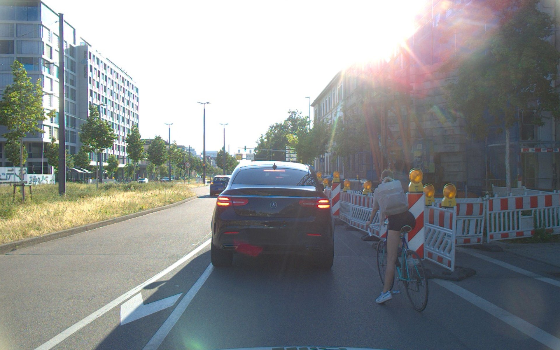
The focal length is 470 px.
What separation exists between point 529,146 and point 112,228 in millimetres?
12948

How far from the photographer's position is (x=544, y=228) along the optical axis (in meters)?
10.6

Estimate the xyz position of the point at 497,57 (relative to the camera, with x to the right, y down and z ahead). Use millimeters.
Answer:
(5512, -2814, 12177)

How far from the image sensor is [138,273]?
283 inches

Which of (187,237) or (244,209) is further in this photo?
(187,237)

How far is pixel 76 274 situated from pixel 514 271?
702 centimetres

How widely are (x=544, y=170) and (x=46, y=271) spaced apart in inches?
631

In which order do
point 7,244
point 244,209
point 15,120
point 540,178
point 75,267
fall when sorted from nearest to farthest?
point 244,209 < point 75,267 < point 7,244 < point 540,178 < point 15,120

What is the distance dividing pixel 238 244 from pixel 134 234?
570cm

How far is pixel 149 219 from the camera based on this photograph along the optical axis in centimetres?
1561

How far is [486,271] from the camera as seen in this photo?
309 inches

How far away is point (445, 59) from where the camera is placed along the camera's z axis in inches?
486

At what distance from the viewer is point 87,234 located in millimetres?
11493

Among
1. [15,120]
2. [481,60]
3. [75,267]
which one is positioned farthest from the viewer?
[15,120]

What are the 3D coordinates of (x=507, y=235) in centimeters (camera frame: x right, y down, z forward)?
(495, 134, 1047)

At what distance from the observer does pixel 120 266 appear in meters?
7.81

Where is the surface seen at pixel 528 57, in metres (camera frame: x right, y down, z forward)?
(5.49, -2.46, 10.58)

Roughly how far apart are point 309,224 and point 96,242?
5655mm

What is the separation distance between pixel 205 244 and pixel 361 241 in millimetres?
3721

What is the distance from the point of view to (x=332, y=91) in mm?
58903

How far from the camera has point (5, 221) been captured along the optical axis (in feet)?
38.9

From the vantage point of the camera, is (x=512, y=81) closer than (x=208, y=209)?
Yes

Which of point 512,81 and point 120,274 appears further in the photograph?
point 512,81
